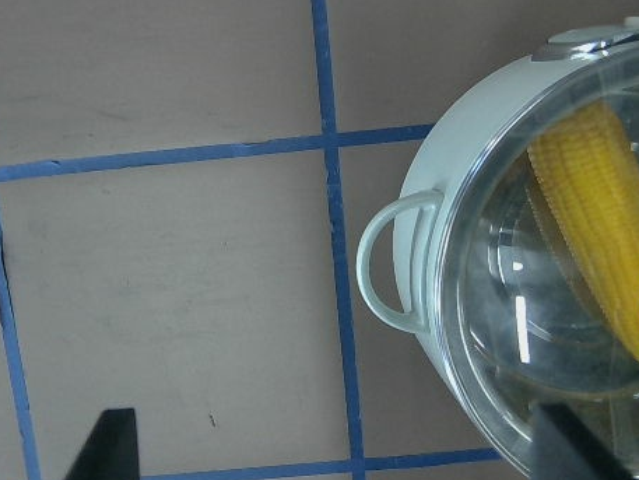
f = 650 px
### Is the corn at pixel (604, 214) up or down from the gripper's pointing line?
For pointing at the corn at pixel (604, 214), the required vertical shift in the gripper's frame is up.

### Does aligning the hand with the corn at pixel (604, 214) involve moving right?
yes

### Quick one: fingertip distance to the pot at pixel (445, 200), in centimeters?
The separation between the fingertips and the pot at pixel (445, 200) measures 18.5 cm.

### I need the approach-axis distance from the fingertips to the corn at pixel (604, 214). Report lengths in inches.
Along the tool axis, the corn at pixel (604, 214) sits beyond the tool tip by 7.6 in.

